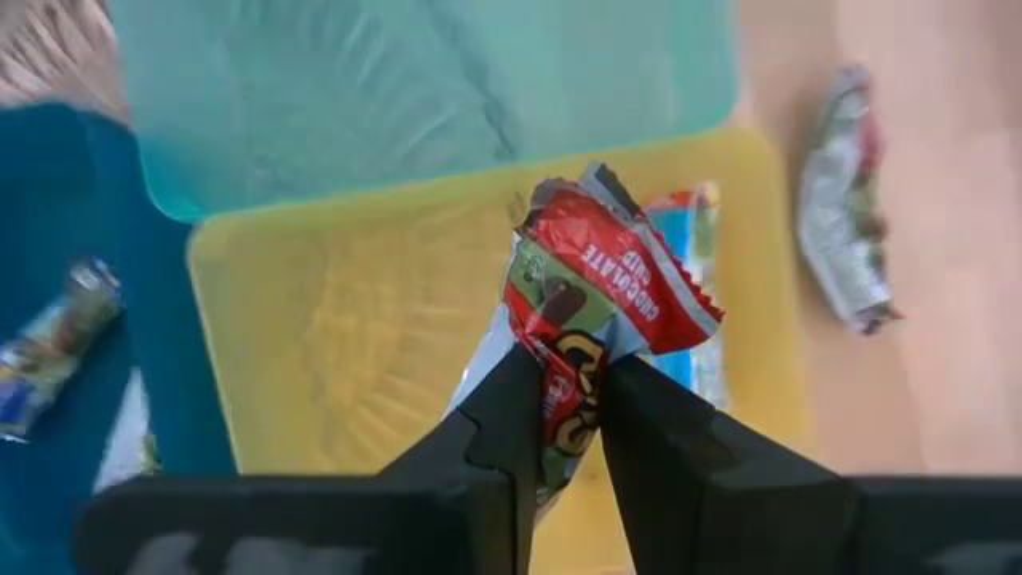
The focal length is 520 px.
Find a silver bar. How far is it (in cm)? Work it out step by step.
Location: (847, 184)
Endpoints: (827, 103), (852, 330)
Size in pixels = sqrt((852 - 827)^2 + (330 - 103)^2) = 228 px
True size: about 11.0 cm
Distance = focal length * true size / size in pixels = 520 * 11.0 / 228 = 25.1 cm
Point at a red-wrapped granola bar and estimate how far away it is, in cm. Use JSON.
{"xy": [606, 304], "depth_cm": 9.2}
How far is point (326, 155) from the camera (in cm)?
28.3
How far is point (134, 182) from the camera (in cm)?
24.1
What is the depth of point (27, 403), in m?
0.283
